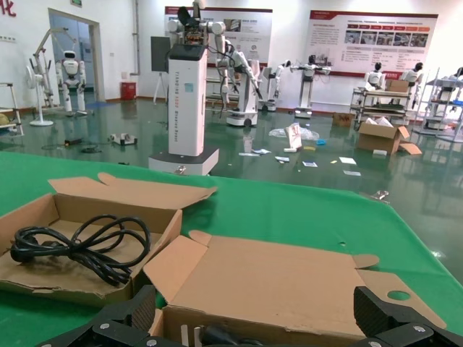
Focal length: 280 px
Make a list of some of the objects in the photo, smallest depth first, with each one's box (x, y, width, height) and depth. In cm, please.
1. open cardboard box: [143, 231, 302, 116], 34.6 cm
2. black coiled cable: [10, 215, 141, 71], 38.9 cm
3. open cardboard box: [0, 174, 216, 133], 51.5 cm
4. white robot: [148, 0, 77, 175], 267.0 cm
5. metal cart: [0, 82, 24, 54], 430.3 cm
6. open cardboard box: [357, 122, 65, 33], 453.0 cm
7. white standing fan: [26, 66, 28, 61], 481.2 cm
8. white plastic bag: [269, 127, 51, 14], 493.7 cm
9. white robot: [399, 62, 24, 46], 535.1 cm
10. white robot: [56, 51, 31, 64], 547.6 cm
11. metal cart: [413, 69, 50, 74], 547.7 cm
12. metal cart: [350, 88, 60, 37], 558.7 cm
13. white robot: [364, 62, 22, 28], 563.8 cm
14. white robot: [218, 40, 44, 87], 574.5 cm
15. wall poster: [307, 11, 131, 68], 607.9 cm
16. wall poster: [165, 7, 108, 59], 635.2 cm
17. white robot: [290, 55, 41, 64], 643.6 cm
18. white robot: [258, 60, 33, 51], 651.6 cm
19. red box: [121, 82, 16, 18], 691.6 cm

